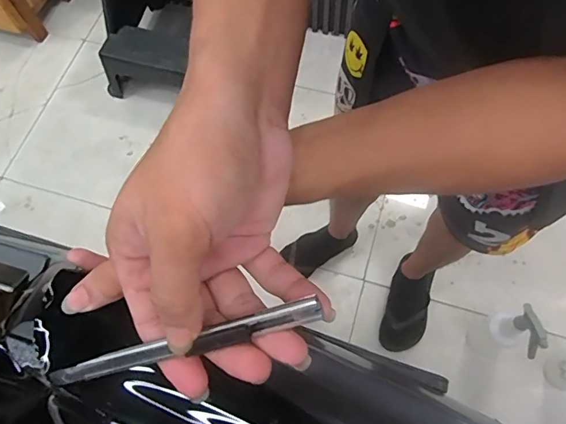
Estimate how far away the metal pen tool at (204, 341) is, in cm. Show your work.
Edges: (52, 383), (322, 306)
Physical size across the line of sight ≈ 13.9 cm
Apparent size = √((322 - 52)² + (383 - 306)²) = 281 px
Focal length ≈ 450 px
Distance from the camera = focal length · physical size / apparent size = 450 · 13.9 / 281 = 22.3 cm
